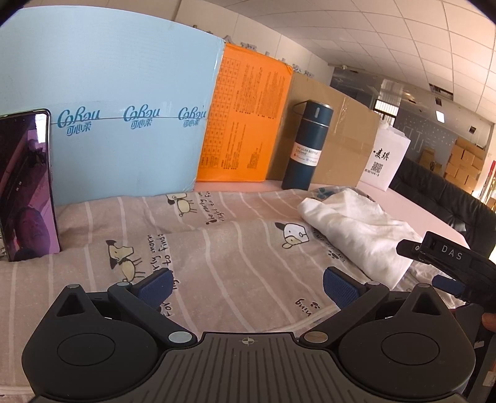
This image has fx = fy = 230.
Question: Poking the light blue box at (124, 84) so it moves toward the image's vertical centre line: right or left side?
Answer: Left

Question: Which half of the frame is the worse place to drop a tool that must not touch the part of the light blue box at (124, 84), right or left?
Answer: Left

